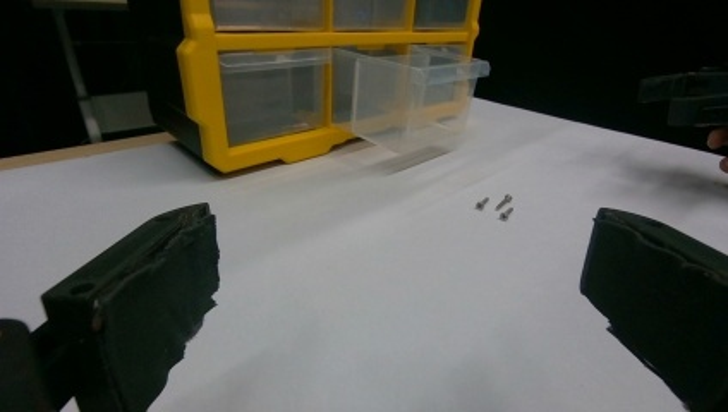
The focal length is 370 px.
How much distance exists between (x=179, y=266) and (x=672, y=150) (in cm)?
57.8

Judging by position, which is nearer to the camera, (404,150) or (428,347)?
(428,347)

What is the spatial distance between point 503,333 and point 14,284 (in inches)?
10.72

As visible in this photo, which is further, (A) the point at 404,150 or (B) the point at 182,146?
(B) the point at 182,146

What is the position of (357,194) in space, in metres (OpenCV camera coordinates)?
(-0.005, -0.010, 0.321)

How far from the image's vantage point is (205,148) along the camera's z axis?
32.2 cm

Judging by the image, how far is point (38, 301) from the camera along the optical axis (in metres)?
0.198

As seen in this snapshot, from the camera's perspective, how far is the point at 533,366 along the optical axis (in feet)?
0.599

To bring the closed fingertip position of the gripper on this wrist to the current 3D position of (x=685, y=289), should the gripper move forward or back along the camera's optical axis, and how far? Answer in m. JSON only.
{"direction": "back", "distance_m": 0.048}

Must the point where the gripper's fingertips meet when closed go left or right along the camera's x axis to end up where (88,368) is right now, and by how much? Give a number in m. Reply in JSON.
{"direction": "left", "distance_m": 0.051}

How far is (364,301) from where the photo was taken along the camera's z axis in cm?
21.4

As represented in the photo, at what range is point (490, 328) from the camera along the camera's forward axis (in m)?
0.202

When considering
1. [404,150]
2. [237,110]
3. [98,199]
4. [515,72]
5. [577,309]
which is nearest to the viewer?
[577,309]

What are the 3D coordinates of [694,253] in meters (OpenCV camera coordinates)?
(0.061, 0.009, 0.068)

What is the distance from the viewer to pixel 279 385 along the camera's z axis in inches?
6.54

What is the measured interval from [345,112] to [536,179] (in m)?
0.204

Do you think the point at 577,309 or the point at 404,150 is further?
the point at 404,150

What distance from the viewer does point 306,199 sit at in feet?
1.010

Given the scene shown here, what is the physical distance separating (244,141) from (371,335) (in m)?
0.228

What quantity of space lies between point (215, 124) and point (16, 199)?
0.156 metres

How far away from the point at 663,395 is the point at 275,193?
0.277 metres

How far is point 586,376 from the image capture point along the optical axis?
179 millimetres

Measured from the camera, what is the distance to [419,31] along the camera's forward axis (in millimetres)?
450

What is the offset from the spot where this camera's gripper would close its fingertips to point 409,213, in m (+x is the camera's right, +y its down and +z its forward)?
(0.027, -0.002, 0.186)

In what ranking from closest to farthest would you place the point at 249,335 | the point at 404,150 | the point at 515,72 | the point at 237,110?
the point at 249,335, the point at 237,110, the point at 404,150, the point at 515,72

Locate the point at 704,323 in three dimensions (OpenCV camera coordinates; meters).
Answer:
(0.058, 0.020, 0.063)

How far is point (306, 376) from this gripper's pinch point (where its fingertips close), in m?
0.098
